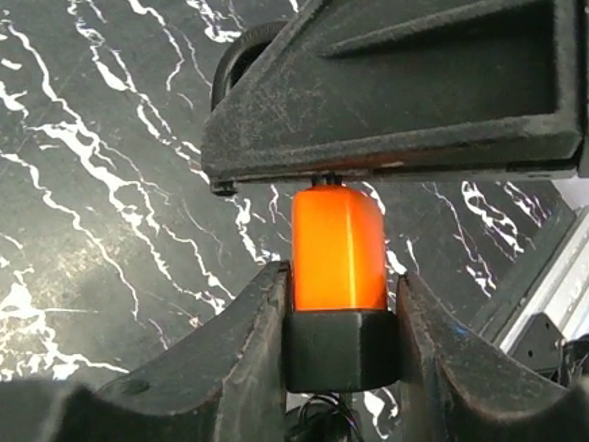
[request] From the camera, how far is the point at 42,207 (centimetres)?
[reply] Approximately 39.1 cm.
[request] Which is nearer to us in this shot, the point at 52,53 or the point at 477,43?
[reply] The point at 477,43.
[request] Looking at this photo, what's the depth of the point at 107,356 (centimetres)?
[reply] Approximately 37.9 cm.
